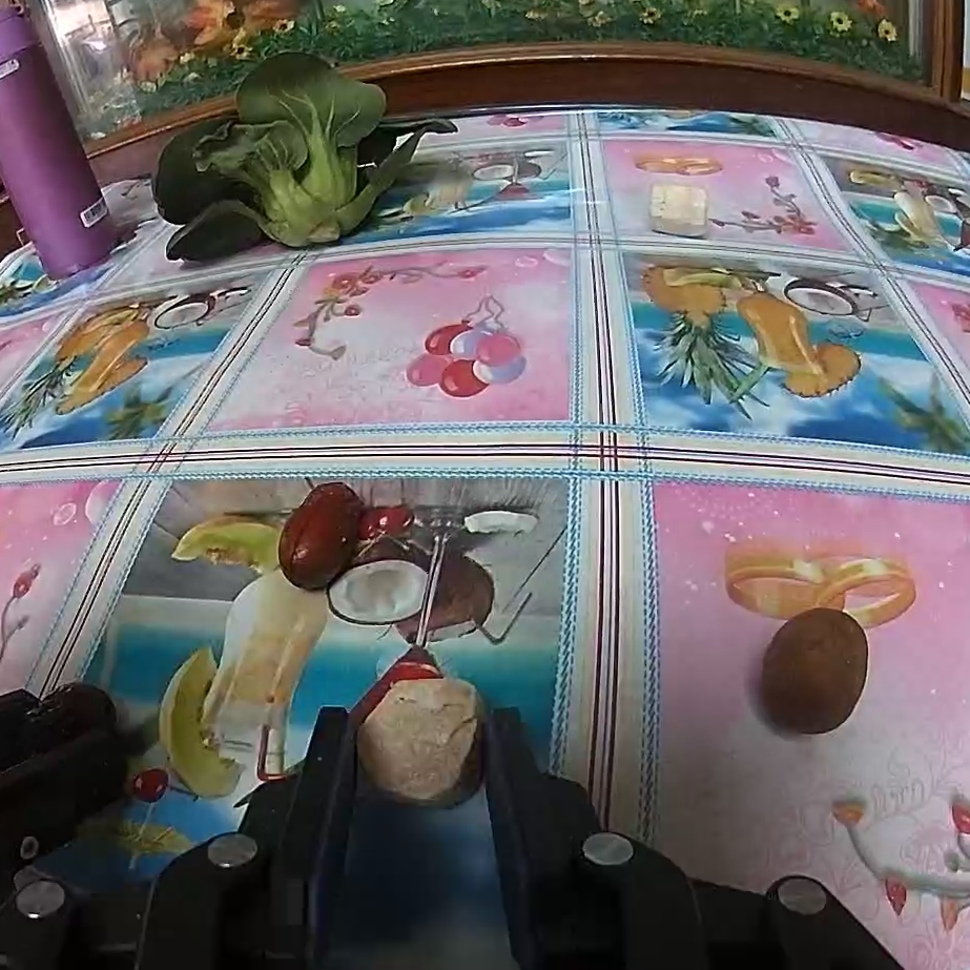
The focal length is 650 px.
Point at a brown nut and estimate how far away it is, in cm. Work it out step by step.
Position in the image: (318, 538)
Opposite edges: (296, 587), (346, 485)
Size in pixels = √((346 − 296)² + (587 − 485)²) = 114 px
Real size ≈ 2.9 cm
Distance from the camera = focal length × real size ÷ size in pixels = 650 × 2.9 ÷ 114 = 16.5 cm
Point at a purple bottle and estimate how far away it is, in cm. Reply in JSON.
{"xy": [26, 149], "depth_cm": 30.7}
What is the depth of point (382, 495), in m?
0.18
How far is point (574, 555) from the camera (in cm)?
15.5
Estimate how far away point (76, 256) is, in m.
0.37
